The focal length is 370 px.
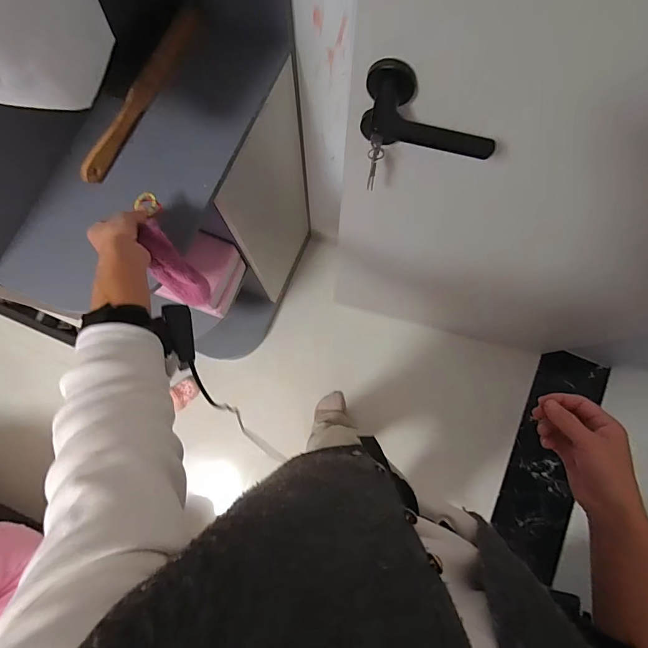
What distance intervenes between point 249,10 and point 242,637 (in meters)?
0.753

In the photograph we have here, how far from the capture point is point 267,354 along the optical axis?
139.4cm

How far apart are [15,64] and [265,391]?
1.183 meters

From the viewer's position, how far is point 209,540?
0.193 m

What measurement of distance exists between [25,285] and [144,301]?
1.075 feet

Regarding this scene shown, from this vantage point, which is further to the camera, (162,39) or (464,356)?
(464,356)

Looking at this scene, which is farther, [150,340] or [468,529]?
[468,529]

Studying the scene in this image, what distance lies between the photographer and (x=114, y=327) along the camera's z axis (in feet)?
1.082

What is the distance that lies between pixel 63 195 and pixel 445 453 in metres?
1.317

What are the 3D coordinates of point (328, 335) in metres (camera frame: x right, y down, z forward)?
(0.015, 0.044, 1.405)

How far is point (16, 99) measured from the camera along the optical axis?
336 millimetres

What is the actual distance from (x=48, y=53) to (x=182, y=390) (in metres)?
1.080

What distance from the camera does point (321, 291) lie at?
136.0 cm

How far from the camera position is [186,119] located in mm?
657

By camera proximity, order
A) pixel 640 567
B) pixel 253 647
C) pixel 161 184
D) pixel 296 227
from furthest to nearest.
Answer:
pixel 296 227 > pixel 161 184 > pixel 640 567 > pixel 253 647

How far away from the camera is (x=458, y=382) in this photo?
1345mm

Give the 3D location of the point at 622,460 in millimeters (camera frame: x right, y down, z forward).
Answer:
(293, 134, 362)

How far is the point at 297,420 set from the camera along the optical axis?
141.2cm

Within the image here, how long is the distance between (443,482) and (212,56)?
4.498 ft

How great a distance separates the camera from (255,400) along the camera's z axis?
1.392 meters

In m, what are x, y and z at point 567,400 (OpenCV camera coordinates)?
(0.274, 0.086, 0.417)

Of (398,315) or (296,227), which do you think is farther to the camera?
(398,315)

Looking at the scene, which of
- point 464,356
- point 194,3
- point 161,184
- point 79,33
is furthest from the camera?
point 464,356
